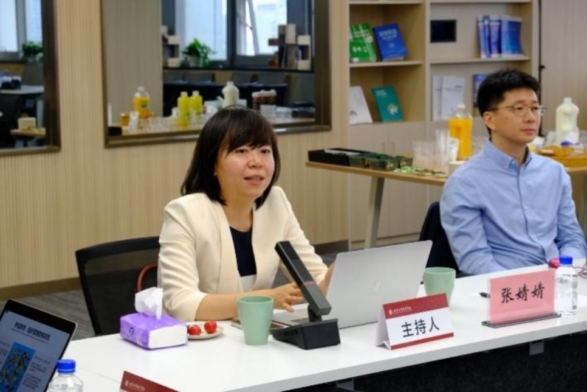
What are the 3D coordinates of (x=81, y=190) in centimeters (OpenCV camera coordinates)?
(-121, -3, 799)

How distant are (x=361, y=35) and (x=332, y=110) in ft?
2.32

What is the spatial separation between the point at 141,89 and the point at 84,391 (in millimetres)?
5649

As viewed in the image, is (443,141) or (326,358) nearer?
(326,358)

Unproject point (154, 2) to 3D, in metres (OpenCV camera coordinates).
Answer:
(-0.84, -1.17, 8.52)

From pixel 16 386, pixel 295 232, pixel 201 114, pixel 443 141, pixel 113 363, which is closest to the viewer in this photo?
pixel 16 386

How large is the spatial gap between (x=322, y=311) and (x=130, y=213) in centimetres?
502

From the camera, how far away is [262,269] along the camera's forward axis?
4082mm

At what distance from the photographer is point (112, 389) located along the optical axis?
9.75ft

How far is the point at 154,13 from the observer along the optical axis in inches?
336

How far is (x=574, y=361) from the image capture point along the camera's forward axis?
3951 mm

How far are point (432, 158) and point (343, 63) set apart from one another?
6.63ft

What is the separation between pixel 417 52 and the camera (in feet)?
32.1

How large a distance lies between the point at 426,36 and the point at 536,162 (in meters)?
4.52

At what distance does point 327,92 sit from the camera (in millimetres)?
9197

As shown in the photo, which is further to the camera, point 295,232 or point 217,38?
point 217,38

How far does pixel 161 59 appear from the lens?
8.61 metres

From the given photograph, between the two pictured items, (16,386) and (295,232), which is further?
(295,232)

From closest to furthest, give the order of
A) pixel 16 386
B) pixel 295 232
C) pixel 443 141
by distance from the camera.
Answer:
pixel 16 386, pixel 295 232, pixel 443 141

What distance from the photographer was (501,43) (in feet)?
34.2

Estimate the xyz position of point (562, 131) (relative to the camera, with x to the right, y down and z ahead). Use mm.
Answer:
(1572, -378, 8219)

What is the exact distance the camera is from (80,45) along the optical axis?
7838 millimetres

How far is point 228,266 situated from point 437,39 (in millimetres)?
6476
